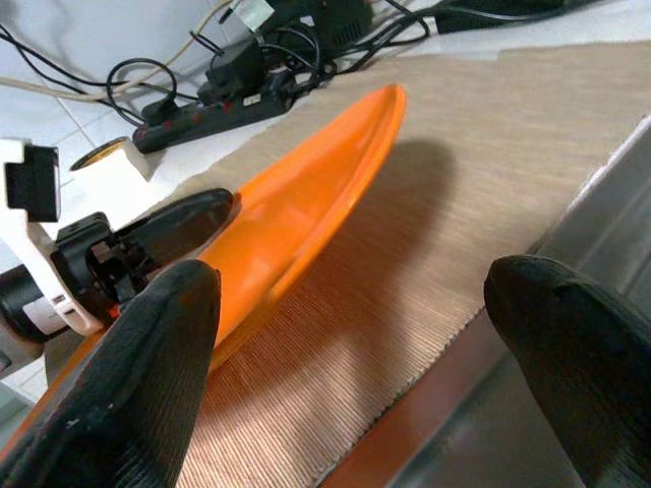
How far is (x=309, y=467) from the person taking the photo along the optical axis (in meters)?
0.143

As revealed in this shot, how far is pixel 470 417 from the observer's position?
0.137 metres

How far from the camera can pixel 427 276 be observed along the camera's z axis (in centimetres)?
19.1

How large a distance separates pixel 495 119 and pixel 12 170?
29.4cm

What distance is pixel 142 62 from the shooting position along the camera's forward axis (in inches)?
25.61

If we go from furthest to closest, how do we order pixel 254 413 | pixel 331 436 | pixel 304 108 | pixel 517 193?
pixel 304 108, pixel 517 193, pixel 254 413, pixel 331 436

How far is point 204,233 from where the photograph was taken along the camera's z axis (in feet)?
0.922

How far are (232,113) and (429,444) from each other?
0.460 m

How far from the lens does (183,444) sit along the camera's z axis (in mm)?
76

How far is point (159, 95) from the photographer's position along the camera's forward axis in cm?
67.0

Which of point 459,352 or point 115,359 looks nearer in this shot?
point 115,359

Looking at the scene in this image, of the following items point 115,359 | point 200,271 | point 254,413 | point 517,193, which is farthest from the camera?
point 517,193

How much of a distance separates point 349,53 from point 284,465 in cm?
46.4

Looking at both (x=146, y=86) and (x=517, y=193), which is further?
(x=146, y=86)

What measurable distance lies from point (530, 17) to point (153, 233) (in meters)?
0.395

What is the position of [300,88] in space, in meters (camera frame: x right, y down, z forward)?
(-0.030, -0.182, 0.498)

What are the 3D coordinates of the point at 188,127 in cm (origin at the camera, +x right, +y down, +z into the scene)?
(-18.5, -14.7, 54.5)

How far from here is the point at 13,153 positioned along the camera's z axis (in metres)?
0.212

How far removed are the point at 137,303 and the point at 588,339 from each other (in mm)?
79

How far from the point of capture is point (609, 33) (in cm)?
31.3

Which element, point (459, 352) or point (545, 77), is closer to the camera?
point (459, 352)

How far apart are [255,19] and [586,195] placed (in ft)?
1.761

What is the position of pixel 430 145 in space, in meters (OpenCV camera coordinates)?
(0.075, -0.064, 0.286)
